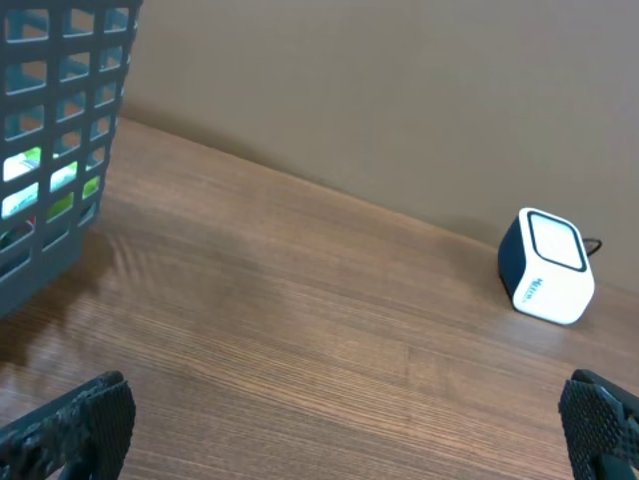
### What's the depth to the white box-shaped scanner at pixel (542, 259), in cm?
49.2 cm.

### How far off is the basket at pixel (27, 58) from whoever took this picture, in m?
0.189 m.

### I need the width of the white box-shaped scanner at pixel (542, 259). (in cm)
11.5 cm.

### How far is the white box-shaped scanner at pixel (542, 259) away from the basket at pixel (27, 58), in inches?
19.0 in.

